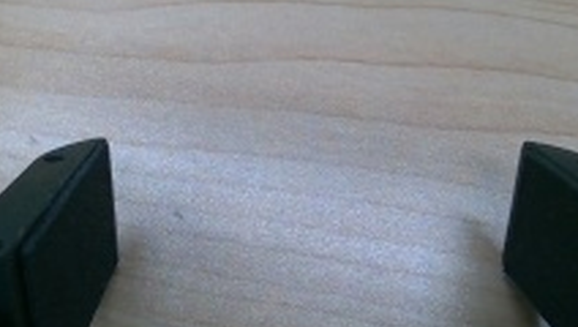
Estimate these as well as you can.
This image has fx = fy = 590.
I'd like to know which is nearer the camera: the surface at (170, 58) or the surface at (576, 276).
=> surface at (576, 276)
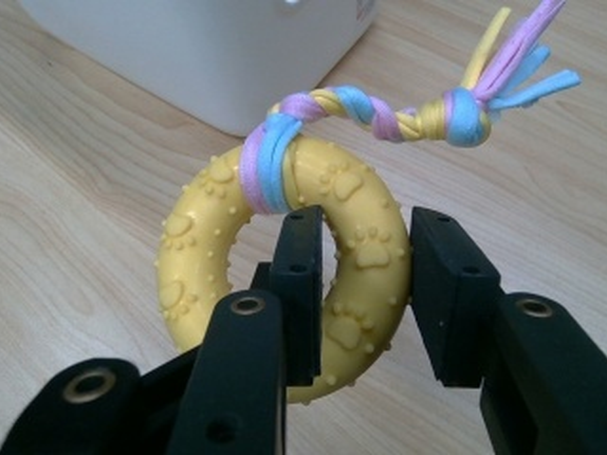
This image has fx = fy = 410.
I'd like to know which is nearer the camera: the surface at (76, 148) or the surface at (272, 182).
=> surface at (272, 182)
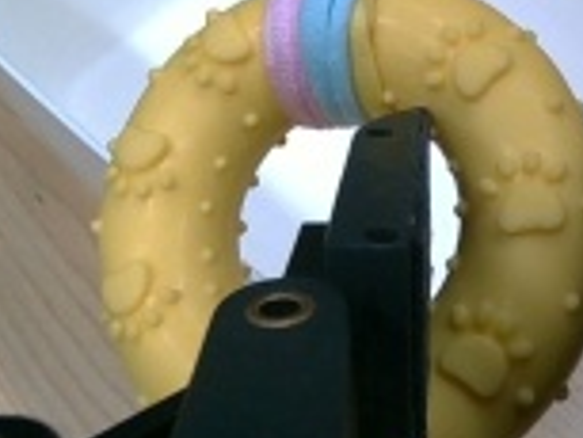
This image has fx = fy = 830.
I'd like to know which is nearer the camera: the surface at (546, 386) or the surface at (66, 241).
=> surface at (546, 386)
